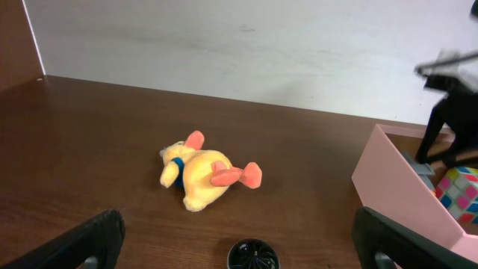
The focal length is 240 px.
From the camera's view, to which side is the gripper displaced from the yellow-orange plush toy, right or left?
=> right
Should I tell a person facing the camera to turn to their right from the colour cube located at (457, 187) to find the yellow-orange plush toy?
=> yes
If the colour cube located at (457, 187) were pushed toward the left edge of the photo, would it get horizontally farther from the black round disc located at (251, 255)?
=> no
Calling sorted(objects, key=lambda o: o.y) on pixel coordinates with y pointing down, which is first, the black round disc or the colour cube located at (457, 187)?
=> the colour cube
